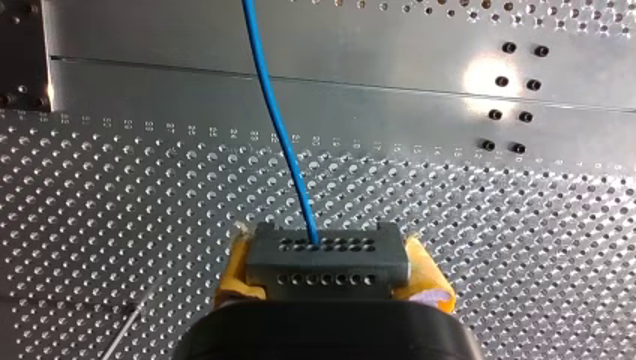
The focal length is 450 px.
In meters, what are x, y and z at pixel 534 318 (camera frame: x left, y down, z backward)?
(-0.238, 0.140, -0.503)

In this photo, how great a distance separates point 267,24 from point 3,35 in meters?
0.236

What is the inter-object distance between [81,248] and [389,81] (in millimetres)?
356

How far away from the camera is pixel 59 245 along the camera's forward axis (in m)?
0.471

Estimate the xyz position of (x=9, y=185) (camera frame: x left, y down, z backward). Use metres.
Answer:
(0.308, -0.007, -0.450)

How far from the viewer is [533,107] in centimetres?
42.9

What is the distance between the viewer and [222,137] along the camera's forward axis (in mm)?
437

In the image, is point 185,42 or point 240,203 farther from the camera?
point 240,203

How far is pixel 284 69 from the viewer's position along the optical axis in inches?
16.42

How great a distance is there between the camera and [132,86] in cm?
42.1

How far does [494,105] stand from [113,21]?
14.03 inches

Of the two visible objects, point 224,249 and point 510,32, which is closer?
point 510,32

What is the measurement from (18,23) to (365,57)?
0.310 m

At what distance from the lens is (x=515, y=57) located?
0.414 metres

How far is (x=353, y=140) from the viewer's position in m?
0.438

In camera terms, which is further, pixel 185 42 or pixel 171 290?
pixel 171 290

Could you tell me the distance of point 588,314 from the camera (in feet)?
1.646

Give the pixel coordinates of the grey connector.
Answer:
(327,254)
